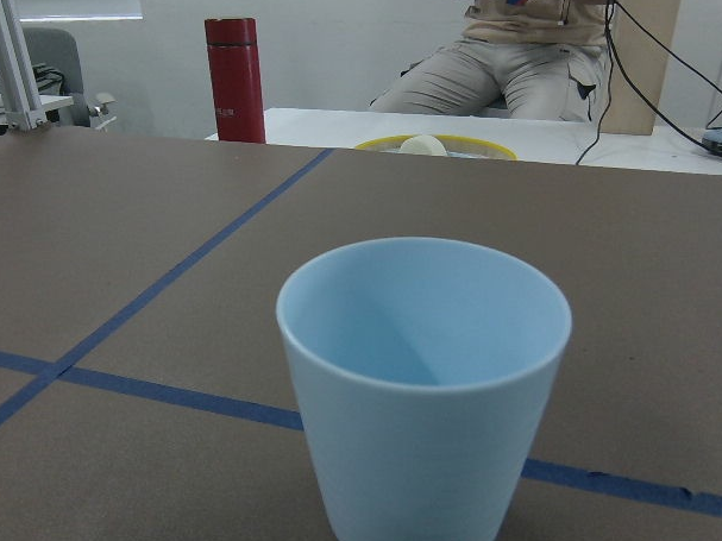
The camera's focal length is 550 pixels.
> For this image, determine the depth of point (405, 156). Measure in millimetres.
About 571 millimetres
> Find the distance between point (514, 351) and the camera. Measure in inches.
About 6.7 inches
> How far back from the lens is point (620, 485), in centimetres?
About 19.9 centimetres
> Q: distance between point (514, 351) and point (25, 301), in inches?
About 11.3 inches
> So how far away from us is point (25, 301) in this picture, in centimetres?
About 32.1 centimetres
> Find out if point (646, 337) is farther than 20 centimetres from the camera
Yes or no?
Yes
